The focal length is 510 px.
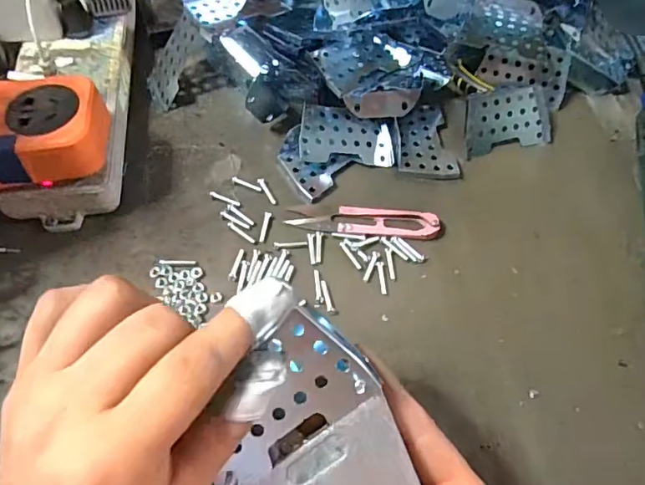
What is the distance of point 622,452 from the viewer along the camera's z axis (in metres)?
0.29

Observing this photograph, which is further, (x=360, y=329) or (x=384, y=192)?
(x=384, y=192)

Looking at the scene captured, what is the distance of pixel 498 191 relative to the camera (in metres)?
0.38

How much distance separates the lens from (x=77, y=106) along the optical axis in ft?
1.00

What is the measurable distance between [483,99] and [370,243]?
148 millimetres

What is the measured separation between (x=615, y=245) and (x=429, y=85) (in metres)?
0.18

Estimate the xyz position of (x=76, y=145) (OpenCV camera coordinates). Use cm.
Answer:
(-14.2, -5.6, 29.4)

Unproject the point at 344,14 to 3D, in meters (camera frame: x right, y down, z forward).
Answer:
(0.017, -0.170, 0.382)

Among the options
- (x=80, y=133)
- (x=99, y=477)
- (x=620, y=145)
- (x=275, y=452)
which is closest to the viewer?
(x=99, y=477)

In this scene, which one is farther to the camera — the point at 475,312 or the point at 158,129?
the point at 158,129

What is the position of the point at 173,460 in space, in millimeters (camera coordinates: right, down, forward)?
(-50, 73, 170)

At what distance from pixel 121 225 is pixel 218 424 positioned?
21.6 centimetres

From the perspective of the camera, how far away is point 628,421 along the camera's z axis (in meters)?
0.30

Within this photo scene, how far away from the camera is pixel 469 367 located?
1.004 feet

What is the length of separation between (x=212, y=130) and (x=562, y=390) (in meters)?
0.30

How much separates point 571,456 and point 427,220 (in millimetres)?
164

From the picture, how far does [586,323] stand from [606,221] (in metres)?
0.09

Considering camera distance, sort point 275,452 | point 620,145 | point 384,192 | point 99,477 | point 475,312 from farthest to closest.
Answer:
point 620,145
point 384,192
point 475,312
point 275,452
point 99,477

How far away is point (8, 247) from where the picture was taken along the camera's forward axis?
33.3 centimetres

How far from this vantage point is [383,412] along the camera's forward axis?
0.622ft

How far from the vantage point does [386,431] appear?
18.9 cm

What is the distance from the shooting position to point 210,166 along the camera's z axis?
14.68 inches

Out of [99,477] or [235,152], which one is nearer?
[99,477]
